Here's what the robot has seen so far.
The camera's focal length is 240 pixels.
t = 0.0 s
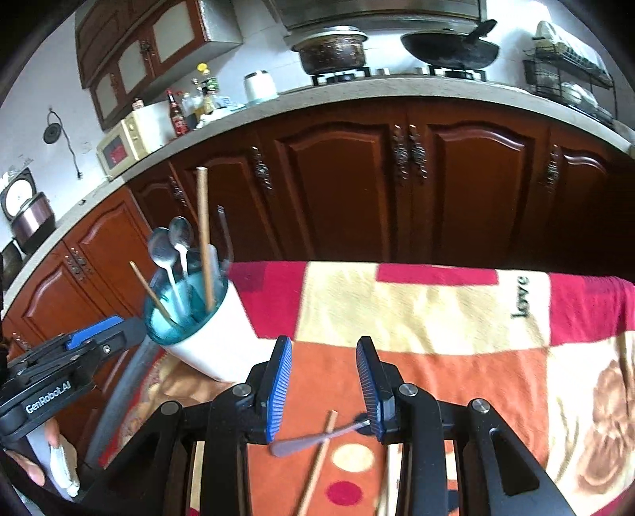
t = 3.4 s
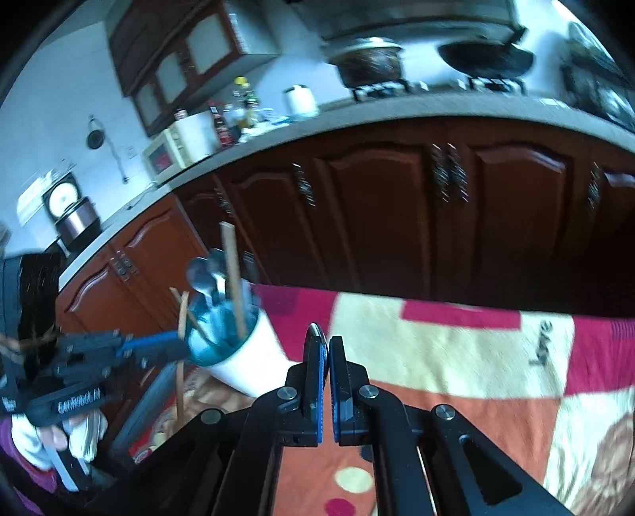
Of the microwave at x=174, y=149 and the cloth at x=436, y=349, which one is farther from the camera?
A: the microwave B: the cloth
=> A
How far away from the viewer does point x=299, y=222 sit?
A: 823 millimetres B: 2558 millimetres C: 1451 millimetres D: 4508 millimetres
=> A
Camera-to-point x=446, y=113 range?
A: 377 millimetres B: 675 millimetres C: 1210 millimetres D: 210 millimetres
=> A
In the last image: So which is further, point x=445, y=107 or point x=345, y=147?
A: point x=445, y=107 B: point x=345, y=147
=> B
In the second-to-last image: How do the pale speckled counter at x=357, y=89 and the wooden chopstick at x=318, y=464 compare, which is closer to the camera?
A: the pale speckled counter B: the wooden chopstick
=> B
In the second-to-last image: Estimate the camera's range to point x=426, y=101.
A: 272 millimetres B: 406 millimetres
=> B
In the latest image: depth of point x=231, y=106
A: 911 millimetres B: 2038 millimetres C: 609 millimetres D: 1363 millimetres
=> A
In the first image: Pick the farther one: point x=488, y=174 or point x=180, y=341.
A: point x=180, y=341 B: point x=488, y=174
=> B
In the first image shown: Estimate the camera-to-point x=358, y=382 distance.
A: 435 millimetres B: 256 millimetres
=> B
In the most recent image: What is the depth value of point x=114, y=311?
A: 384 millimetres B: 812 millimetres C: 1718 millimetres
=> B
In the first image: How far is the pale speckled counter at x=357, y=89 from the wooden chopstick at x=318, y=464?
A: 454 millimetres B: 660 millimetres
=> B
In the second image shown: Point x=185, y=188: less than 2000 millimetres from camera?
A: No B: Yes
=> B
